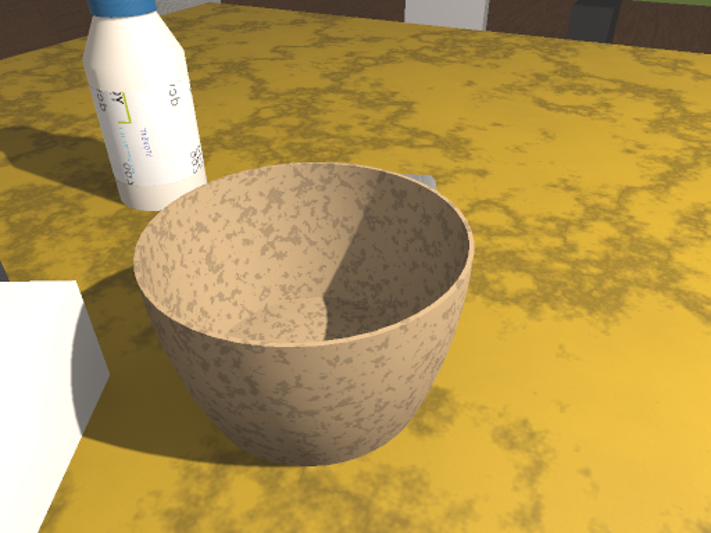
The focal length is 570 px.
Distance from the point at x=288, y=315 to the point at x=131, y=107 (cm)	13 cm
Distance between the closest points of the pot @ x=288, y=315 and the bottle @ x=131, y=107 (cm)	10 cm
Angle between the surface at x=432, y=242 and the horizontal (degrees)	84 degrees
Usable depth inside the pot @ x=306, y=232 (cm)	6 cm
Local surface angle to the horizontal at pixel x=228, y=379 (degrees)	85 degrees
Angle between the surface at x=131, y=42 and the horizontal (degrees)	63 degrees
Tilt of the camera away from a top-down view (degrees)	55 degrees
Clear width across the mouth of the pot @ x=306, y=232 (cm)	10 cm
